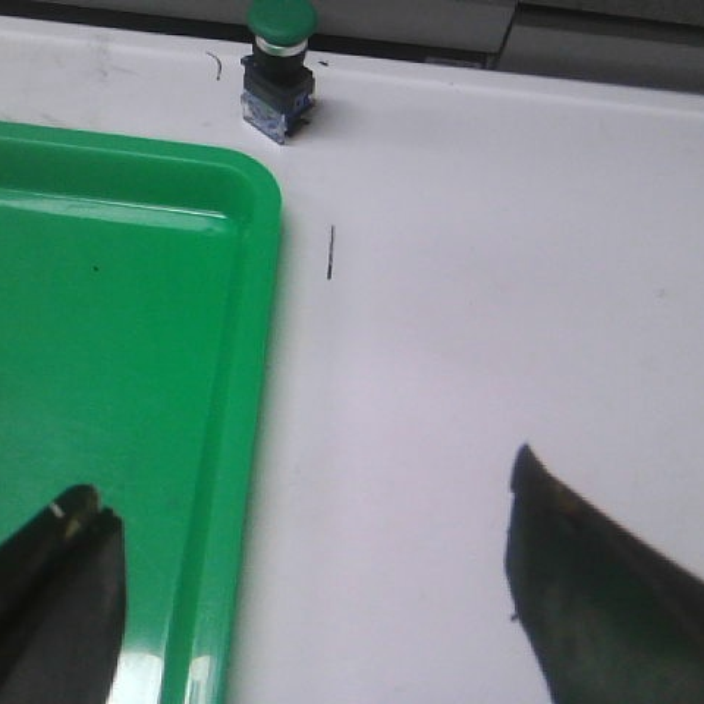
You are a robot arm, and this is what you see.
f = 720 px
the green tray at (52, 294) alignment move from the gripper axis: left 13.0 centimeters, down 4.0 centimeters
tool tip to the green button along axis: 32.1 centimeters
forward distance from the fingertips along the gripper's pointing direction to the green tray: 25.7 centimeters
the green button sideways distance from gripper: left 1.6 centimeters
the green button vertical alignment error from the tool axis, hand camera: up 8.9 centimeters
